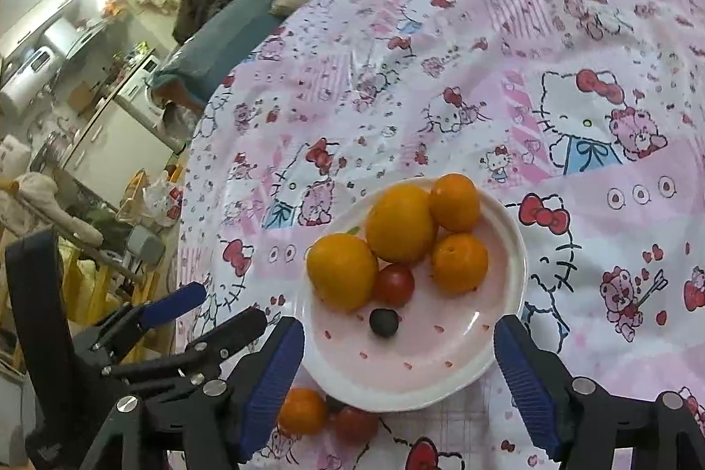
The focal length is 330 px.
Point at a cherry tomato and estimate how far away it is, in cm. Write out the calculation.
Position in the image: (395, 282)
Edge pixels: (389, 305), (400, 263)
Span in pixels = √((400 - 389)² + (305 - 263)²) = 43 px
True span ≈ 3.4 cm
Depth = focal length × true span / span in pixels = 330 × 3.4 / 43 = 26.1 cm
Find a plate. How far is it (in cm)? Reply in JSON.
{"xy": [440, 349], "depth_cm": 23.1}
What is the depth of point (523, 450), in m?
0.162
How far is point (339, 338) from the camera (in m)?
0.268
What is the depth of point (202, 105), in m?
0.469
